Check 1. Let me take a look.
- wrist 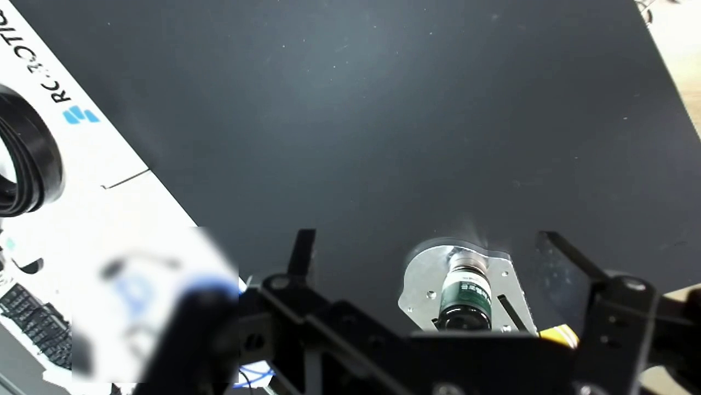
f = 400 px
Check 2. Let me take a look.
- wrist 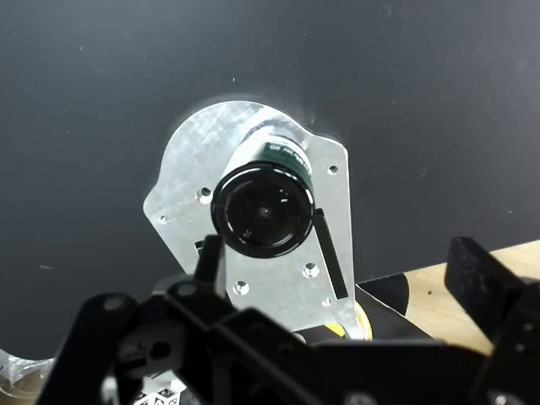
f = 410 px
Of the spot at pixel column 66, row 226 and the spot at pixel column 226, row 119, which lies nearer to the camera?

The spot at pixel column 226, row 119

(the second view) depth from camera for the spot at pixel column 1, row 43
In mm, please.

345 millimetres

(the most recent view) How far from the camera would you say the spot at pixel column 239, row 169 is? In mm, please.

234 millimetres

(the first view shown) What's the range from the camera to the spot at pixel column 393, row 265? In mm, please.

638 millimetres

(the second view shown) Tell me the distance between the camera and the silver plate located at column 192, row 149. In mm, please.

350 millimetres

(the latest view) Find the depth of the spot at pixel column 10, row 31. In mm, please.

341 millimetres

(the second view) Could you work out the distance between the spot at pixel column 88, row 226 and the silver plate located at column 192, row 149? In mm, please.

144 millimetres

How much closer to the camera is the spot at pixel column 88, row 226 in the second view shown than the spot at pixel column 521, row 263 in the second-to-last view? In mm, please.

173 millimetres

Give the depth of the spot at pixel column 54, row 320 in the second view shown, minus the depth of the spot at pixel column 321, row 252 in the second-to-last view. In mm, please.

-218 millimetres

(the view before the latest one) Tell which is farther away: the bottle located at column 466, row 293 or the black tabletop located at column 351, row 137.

The black tabletop

